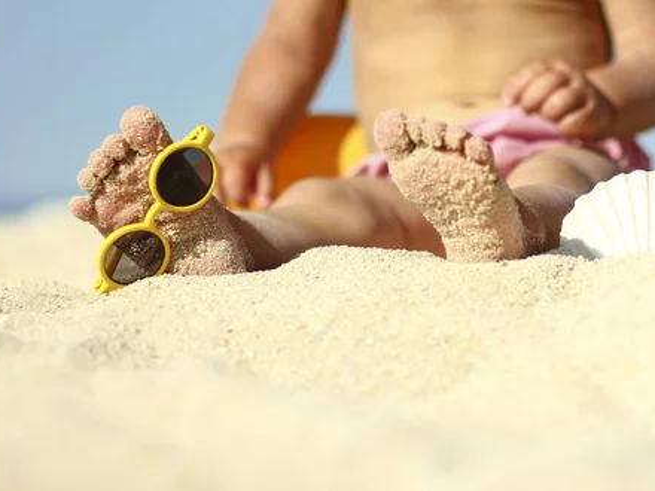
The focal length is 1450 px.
- how far away is point x=256, y=106 from the camera in this shot
- approximately 1.44 m
- Is it the sunglasses lens at x=134, y=258 or point x=518, y=51 that's farther from the camera?
- point x=518, y=51
- Measure the straight-line distance from the pink diaper at x=526, y=143 to the yellow sunglasses at x=170, y=194.
- approximately 0.41 m
- Which of the yellow sunglasses and the pink diaper is at the greater distance from the camera?
- the pink diaper
- Say the depth of point x=314, y=125.
- approximately 1.53 m
